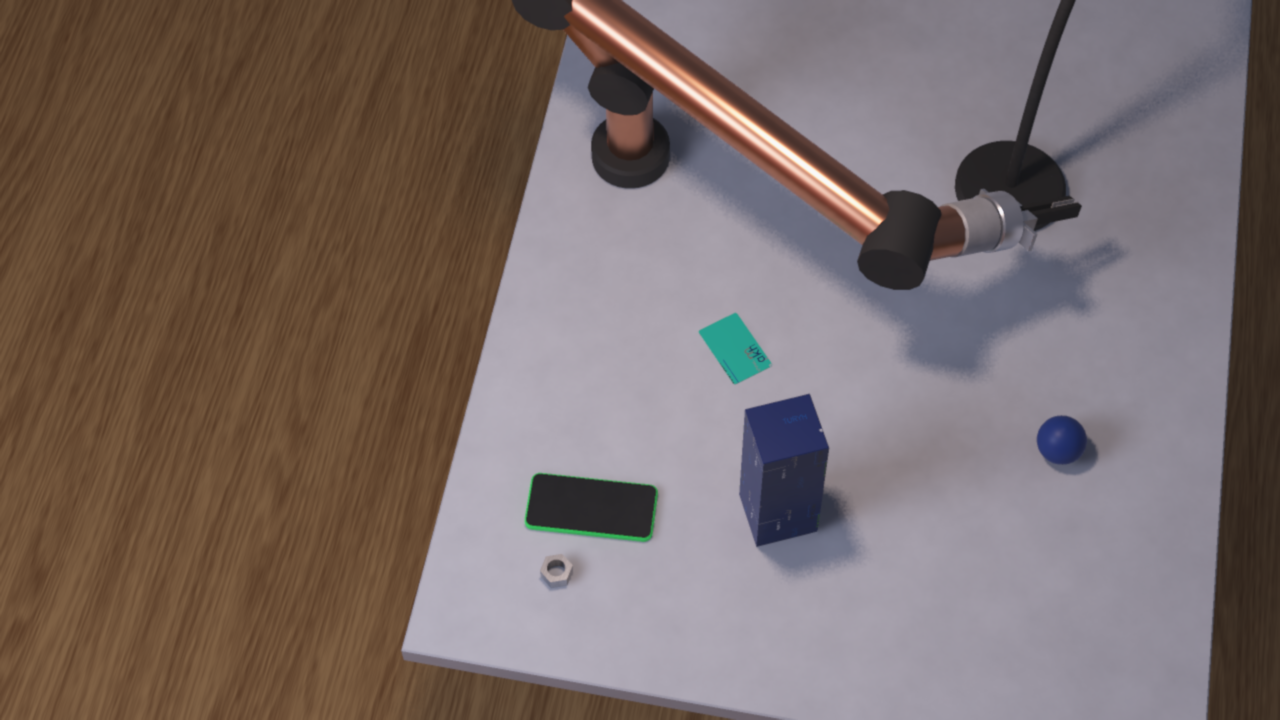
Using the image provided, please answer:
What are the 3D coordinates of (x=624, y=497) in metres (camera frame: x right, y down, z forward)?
(-0.018, 0.157, 2.410)

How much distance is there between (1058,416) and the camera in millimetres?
2412

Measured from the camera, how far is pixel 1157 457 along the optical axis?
7.998 ft

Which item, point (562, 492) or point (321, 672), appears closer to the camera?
point (562, 492)

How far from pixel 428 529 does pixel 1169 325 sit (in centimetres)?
131.6

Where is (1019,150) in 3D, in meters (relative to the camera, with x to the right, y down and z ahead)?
(0.457, -0.252, 2.543)

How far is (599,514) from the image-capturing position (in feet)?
7.87

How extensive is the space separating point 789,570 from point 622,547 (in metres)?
0.19

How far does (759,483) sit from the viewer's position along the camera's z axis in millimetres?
2263

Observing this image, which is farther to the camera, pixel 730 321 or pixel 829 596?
pixel 730 321

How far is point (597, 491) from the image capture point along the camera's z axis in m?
2.41

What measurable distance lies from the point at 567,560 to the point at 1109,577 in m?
0.61

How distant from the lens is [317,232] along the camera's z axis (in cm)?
364.9

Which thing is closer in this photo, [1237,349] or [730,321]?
[730,321]

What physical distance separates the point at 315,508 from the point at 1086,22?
1.44 m

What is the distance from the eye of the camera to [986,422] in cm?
246.3

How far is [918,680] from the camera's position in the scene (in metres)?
2.30
